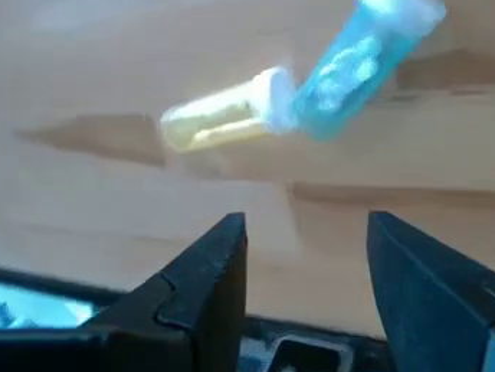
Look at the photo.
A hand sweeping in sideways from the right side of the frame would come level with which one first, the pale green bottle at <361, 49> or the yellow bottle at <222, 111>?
The pale green bottle
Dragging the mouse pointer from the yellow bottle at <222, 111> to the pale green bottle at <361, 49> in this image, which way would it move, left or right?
Right
